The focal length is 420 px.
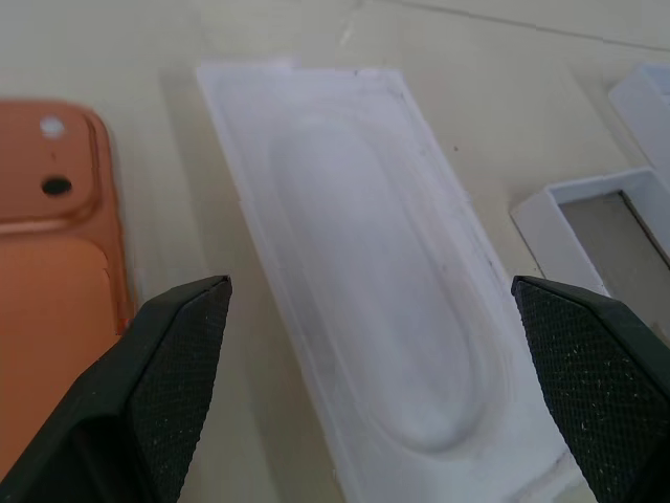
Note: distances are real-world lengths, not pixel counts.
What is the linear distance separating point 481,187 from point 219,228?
125 millimetres

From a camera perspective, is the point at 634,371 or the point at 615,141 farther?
the point at 615,141

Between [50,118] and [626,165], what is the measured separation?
299 mm

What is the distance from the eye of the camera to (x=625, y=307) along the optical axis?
2.90 inches

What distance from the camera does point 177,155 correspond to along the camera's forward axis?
0.491ft

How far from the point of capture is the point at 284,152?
0.166 metres

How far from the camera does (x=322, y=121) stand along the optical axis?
18.2cm

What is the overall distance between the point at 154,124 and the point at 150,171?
0.86 inches

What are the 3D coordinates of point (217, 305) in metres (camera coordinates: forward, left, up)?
(0.093, 0.027, -0.012)

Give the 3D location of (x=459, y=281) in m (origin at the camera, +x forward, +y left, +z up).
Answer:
(0.164, -0.049, -0.011)

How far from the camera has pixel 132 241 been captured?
0.428 ft

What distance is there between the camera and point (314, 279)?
14.3 cm

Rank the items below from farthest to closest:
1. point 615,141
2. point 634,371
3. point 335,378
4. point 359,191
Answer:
point 615,141, point 359,191, point 335,378, point 634,371

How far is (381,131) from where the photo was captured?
19.0cm

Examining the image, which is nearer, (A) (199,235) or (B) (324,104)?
(A) (199,235)

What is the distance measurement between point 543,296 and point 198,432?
7.6 cm

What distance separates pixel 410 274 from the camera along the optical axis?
0.159 metres

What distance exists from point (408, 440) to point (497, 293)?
71 millimetres

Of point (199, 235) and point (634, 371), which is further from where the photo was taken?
point (199, 235)

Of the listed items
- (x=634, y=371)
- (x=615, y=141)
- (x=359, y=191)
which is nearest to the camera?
(x=634, y=371)

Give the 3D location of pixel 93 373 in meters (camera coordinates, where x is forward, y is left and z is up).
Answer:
(0.060, 0.036, -0.018)

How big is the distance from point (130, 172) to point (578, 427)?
145 millimetres

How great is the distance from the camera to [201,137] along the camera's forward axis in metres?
0.156
